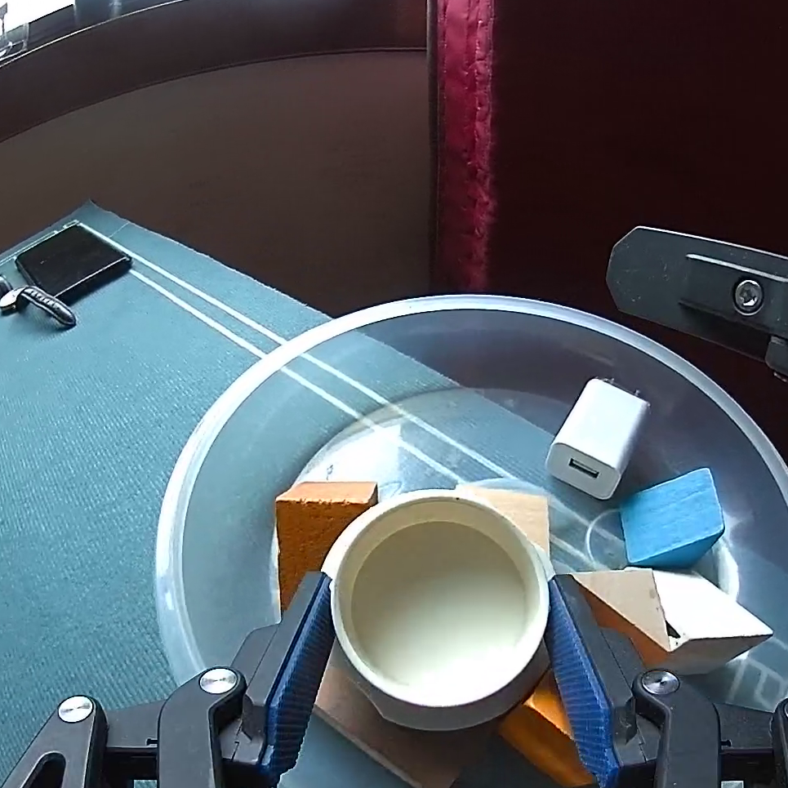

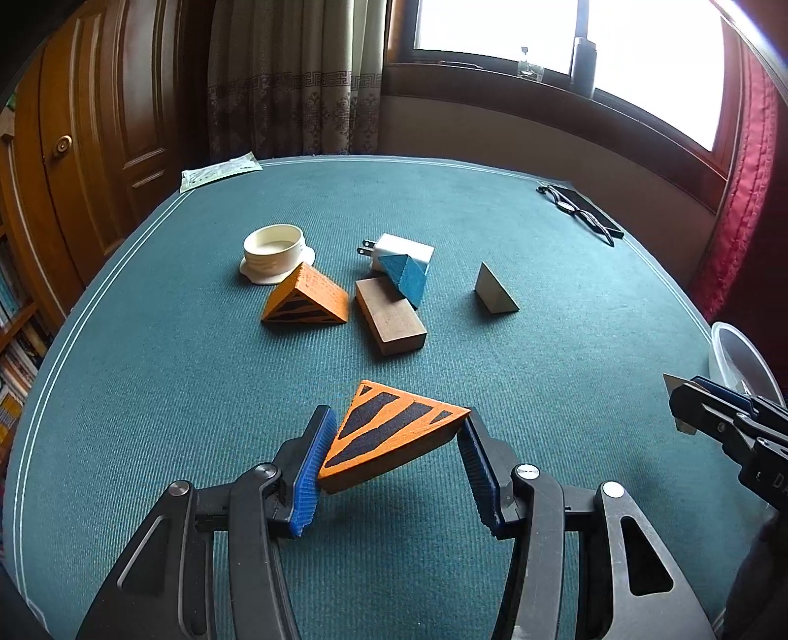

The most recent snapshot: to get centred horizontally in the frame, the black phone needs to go left.
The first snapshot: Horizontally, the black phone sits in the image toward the left.
